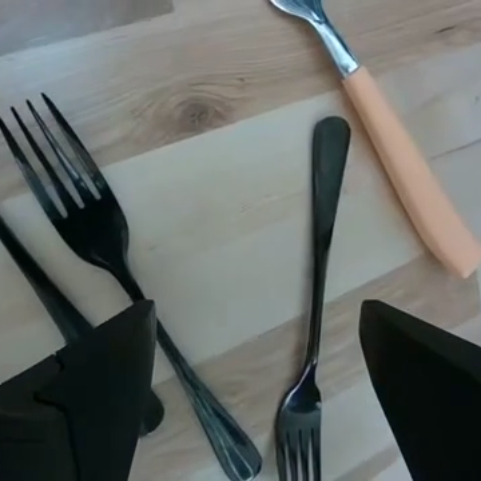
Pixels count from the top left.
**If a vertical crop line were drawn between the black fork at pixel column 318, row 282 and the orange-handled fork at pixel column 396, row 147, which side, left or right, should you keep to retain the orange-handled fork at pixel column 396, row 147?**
right

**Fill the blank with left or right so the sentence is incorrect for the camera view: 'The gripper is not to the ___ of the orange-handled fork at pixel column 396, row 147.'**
left

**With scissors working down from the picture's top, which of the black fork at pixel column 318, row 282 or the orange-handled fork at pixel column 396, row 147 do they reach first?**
the orange-handled fork

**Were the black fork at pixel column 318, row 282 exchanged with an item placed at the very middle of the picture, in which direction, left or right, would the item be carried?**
right

